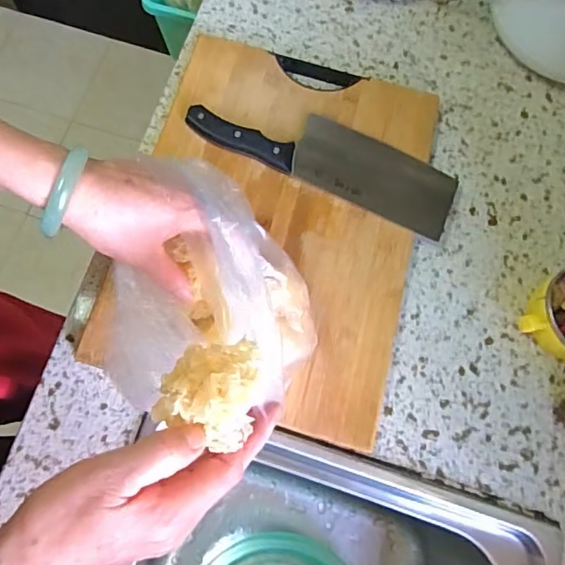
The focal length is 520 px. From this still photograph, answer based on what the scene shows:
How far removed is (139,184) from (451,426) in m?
0.388

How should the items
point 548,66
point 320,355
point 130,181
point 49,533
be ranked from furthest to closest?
point 548,66, point 320,355, point 130,181, point 49,533

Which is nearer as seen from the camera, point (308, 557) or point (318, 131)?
point (318, 131)

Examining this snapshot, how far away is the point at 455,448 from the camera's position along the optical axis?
1.773 ft

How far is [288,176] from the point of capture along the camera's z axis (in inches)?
21.90

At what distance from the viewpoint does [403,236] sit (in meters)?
0.554

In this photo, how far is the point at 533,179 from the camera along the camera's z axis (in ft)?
2.031

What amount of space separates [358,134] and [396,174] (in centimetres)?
6.2

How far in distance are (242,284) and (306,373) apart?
0.592 ft

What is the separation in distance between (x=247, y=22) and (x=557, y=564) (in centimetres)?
65.3

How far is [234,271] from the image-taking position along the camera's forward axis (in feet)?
1.183

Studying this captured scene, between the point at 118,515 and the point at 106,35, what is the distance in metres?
1.543

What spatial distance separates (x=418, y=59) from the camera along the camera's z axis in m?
0.638

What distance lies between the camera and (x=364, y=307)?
21.07 inches

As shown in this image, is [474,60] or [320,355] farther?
[474,60]

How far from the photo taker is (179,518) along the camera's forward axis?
277mm

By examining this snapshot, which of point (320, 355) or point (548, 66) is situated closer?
point (320, 355)

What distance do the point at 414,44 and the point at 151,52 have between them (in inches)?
41.04

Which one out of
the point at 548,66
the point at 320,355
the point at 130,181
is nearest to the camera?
the point at 130,181

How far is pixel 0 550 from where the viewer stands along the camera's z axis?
0.859 ft

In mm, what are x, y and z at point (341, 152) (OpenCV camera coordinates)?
(63, -143, 561)

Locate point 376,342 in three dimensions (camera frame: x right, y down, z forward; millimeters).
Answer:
(89, 55, 529)

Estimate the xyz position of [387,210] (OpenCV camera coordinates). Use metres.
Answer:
(0.109, -0.078, 0.557)
